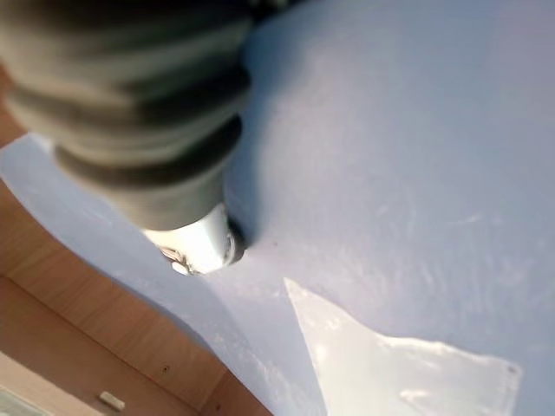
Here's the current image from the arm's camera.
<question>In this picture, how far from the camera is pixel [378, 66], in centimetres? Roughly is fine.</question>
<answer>6 cm from the camera.</answer>
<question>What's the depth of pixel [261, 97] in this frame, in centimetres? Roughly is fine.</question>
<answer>It's about 8 cm away.</answer>
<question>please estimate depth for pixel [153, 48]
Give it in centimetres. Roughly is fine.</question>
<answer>5 cm from the camera.</answer>
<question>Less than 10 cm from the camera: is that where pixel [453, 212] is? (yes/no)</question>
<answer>Yes.</answer>
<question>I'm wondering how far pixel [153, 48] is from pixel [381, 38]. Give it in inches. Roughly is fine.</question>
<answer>They're about 2 in apart.</answer>
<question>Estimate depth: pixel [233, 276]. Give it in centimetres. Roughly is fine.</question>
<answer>Close to 14 cm.</answer>
